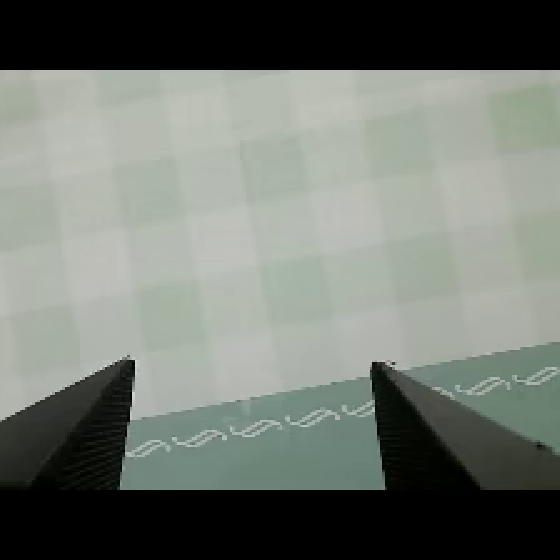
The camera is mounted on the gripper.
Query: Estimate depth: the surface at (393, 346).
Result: about 36.4 cm
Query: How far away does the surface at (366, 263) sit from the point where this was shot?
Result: about 36.6 cm
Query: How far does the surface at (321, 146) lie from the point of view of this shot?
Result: about 36.9 cm
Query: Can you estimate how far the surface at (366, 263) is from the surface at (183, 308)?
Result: about 11.5 cm
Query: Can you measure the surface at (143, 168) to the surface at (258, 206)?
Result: about 7.5 cm
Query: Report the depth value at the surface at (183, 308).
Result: about 36.8 cm
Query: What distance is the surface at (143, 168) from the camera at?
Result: about 37.1 cm
